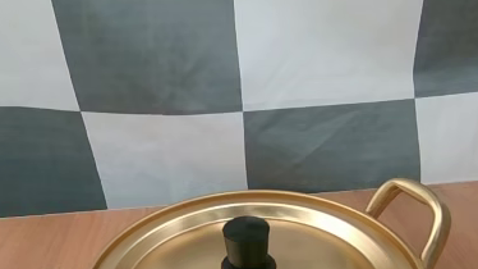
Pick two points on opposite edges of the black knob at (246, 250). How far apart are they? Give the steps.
Physical size ≈ 1.9 cm
Opposite edges: (226, 250), (267, 250)
Size in pixels = 267 − 226 = 41 px
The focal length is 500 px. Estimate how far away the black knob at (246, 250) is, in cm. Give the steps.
Distance from the camera = focal length × physical size / size in pixels = 500 × 1.9 / 41 = 23.2 cm
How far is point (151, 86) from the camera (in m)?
0.441
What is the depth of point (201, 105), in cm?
44.2
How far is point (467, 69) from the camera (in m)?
0.435
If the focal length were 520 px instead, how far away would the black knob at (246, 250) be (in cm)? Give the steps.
Distance from the camera = focal length × physical size / size in pixels = 520 × 1.9 / 41 = 24.1 cm
